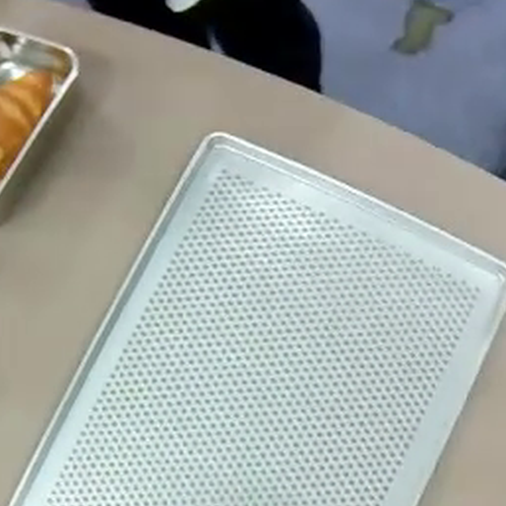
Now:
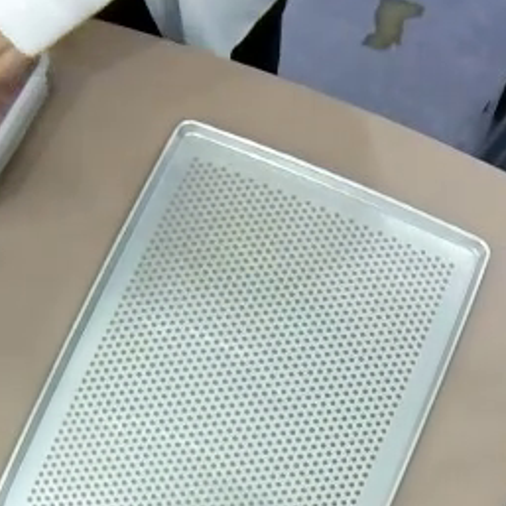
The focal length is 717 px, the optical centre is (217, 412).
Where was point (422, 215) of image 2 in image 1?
[448, 238]
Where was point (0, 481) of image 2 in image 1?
[17, 490]
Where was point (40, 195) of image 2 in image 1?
[65, 203]
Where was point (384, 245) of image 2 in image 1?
[410, 266]
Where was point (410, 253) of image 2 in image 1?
[435, 275]
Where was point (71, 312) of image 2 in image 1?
[93, 322]
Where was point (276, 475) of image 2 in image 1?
[293, 494]
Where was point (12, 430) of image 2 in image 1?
[31, 439]
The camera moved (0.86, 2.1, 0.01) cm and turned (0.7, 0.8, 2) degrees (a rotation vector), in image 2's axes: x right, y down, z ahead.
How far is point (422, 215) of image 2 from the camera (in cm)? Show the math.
Match in image 1: (448, 238)
Lens distortion: too large to triangulate
Estimated depth ~ 60.2 cm
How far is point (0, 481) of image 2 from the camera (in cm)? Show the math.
Match in image 1: (17, 490)
Lens distortion: too large to triangulate
Estimated depth ~ 59.5 cm
